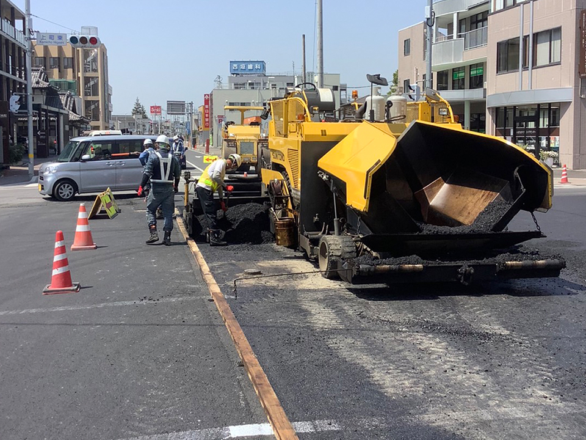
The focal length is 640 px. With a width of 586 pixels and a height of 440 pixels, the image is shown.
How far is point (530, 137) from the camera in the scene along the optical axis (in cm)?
3362

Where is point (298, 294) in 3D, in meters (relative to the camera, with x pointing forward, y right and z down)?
(7.49, 0.06, 0.86)

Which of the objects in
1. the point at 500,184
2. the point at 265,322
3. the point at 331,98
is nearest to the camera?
the point at 265,322

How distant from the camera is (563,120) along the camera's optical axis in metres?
30.8

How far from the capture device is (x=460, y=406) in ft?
14.3

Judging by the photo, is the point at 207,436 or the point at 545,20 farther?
the point at 545,20

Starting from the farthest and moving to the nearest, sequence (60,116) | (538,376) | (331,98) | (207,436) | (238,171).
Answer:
(60,116) → (238,171) → (331,98) → (538,376) → (207,436)

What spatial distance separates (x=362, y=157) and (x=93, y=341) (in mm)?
3484

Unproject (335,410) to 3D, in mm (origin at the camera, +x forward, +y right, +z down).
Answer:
(4293, 283, 1272)

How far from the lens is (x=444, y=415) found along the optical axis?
423 cm

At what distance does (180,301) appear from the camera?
23.7 feet

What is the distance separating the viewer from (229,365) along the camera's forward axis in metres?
5.15

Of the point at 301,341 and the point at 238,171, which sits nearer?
the point at 301,341

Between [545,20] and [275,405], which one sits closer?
[275,405]

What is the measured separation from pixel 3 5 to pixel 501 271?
2007 inches

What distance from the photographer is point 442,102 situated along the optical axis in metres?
9.78

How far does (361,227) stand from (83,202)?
41.9 feet

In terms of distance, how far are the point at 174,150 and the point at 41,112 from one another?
93.7 ft

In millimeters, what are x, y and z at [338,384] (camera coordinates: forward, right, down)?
(4754, 336, 1210)

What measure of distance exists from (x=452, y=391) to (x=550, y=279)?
4317 mm

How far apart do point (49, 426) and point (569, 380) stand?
3691 mm

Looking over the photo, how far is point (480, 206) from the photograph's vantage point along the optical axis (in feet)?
26.1

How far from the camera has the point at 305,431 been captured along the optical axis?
157 inches
